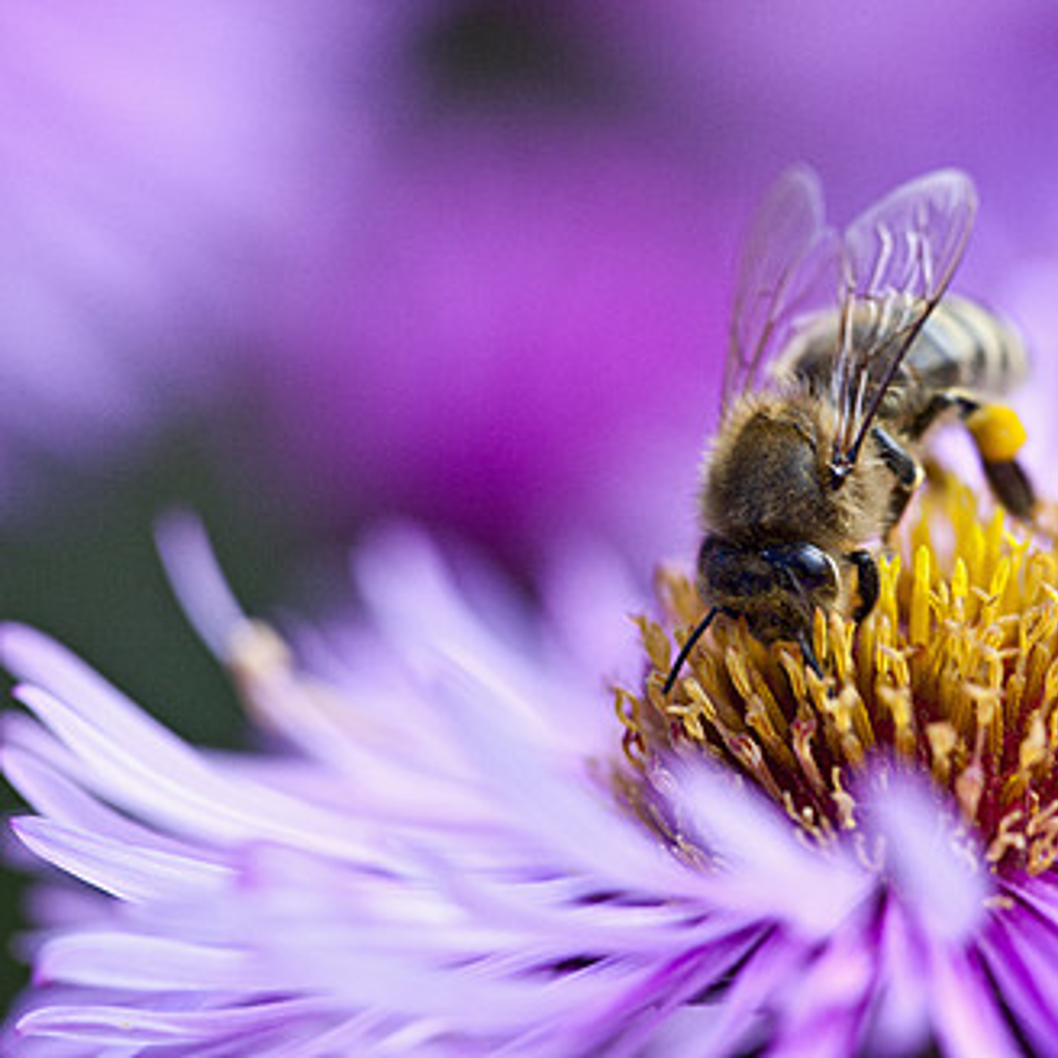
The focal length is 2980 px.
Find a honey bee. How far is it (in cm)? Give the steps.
Pixel: (840, 401)
Edge pixels: (666, 691), (930, 175)
Size in the image = √((930 - 666)² + (691 - 175)²) = 580 px
Physical size ≈ 1.5 cm
Distance = focal length × physical size / size in the image = 2980 × 1.5 / 580 = 7.7 cm
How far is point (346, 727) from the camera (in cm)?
9.0
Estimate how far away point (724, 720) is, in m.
0.077
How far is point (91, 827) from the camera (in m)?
0.073
